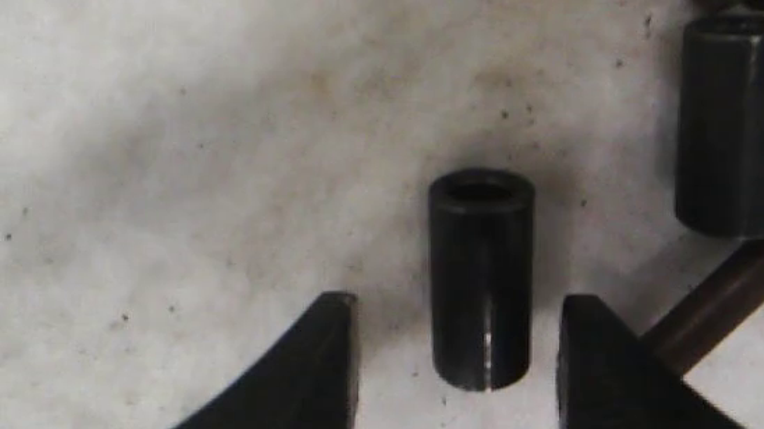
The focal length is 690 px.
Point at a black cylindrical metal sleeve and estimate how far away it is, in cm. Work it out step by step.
Pixel: (481, 206)
Edges: (482, 170), (482, 389)
Size in pixels = 389 - 170 = 219 px
Physical size ≈ 3.7 cm
Distance from the camera = focal length × physical size / size in pixels = 690 × 3.7 / 219 = 11.7 cm
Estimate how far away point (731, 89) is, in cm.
10.5
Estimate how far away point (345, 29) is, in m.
0.109
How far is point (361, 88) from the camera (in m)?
0.113
